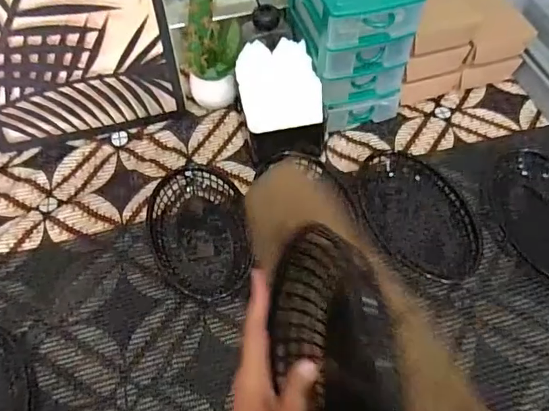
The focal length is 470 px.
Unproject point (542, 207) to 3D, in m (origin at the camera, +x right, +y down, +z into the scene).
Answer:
(0.360, 0.005, 0.638)

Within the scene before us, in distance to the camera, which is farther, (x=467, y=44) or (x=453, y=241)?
(x=467, y=44)

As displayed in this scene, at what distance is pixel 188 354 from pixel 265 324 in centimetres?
23.6

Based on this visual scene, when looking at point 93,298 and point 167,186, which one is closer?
point 93,298

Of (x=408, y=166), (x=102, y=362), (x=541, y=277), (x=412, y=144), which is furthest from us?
(x=412, y=144)

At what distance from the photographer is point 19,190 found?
2.257 feet

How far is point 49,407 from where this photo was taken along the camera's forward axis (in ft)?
1.649

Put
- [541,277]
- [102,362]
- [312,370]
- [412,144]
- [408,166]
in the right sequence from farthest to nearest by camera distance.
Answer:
[412,144], [408,166], [541,277], [102,362], [312,370]

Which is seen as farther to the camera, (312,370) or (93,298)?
(93,298)

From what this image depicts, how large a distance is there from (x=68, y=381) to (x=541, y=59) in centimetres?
82.1

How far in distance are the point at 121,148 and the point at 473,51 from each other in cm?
56.0

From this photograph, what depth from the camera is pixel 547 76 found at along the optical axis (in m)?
0.750

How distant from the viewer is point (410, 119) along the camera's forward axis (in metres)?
0.777

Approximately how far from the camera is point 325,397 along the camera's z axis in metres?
0.361

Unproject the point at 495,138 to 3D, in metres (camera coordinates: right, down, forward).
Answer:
(0.348, -0.102, 0.751)

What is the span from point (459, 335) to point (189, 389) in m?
0.325

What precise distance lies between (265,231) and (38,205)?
0.456 m

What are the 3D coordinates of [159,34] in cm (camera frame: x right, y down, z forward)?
(-16.7, -24.6, 69.1)

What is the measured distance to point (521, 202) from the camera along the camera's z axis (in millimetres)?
646

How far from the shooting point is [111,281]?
0.605m

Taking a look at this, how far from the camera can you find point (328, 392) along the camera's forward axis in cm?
36.3

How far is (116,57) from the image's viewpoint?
2.281ft

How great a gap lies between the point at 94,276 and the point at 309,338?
358mm
